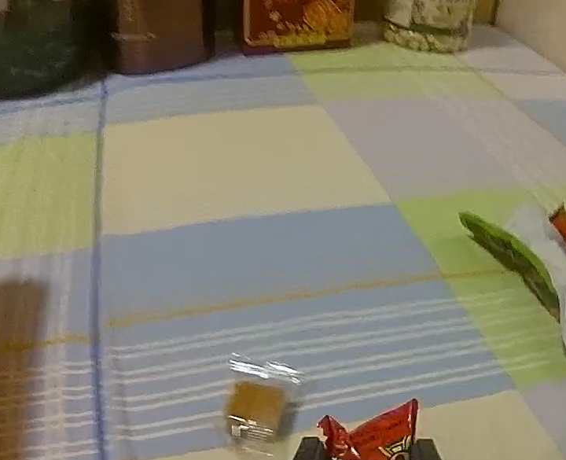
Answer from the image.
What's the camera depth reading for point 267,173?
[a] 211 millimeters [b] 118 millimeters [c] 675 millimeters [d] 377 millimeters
d

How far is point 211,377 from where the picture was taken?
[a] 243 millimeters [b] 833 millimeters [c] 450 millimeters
a

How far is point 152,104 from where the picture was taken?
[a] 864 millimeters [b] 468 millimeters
b

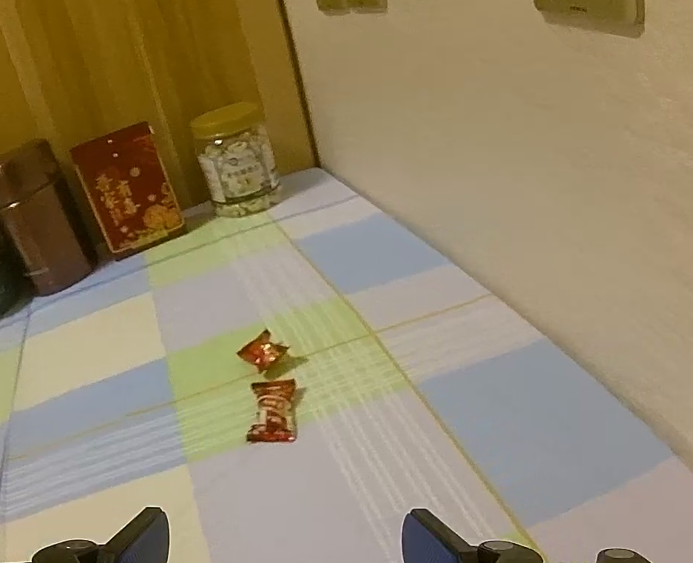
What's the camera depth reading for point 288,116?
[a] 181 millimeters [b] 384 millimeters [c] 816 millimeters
c

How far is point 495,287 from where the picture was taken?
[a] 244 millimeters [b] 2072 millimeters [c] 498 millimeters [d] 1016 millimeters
c

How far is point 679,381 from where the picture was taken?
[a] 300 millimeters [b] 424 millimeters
a

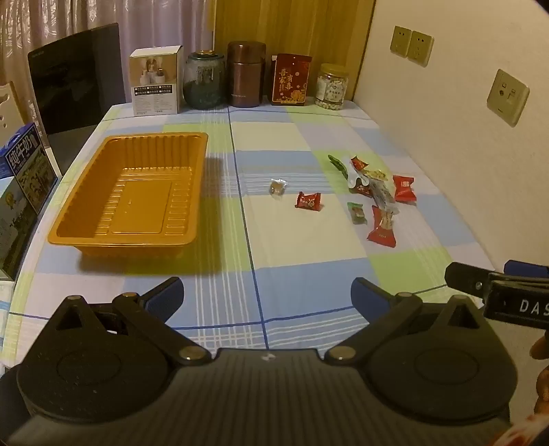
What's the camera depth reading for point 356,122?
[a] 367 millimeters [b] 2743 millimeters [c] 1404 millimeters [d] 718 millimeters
d

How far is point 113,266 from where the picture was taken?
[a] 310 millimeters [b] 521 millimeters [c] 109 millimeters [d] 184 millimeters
a

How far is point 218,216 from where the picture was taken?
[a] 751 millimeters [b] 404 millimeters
b

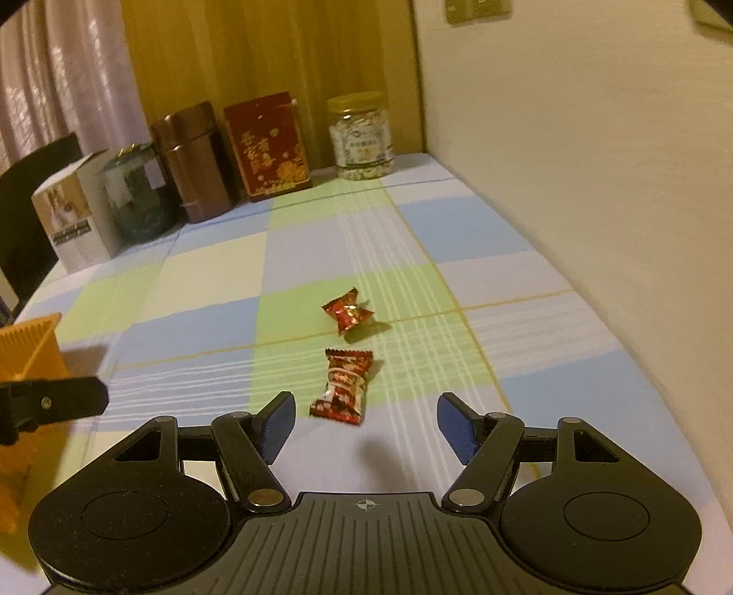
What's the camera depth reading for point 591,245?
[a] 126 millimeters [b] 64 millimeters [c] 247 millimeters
c

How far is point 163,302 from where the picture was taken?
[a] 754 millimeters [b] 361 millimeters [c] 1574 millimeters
b

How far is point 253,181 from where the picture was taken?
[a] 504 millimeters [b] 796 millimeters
a

